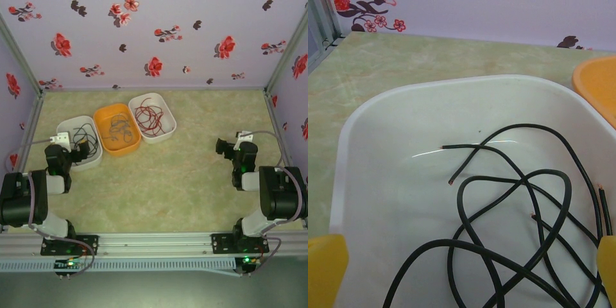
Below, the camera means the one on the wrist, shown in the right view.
Q: sideways and vertical correction to aim the gripper at the white bin at x=386, y=135?
A: left 5.9 cm, up 0.0 cm
Q: how far in front of the tool tip is the white bin at x=386, y=135, along the approach
A: 8.6 cm
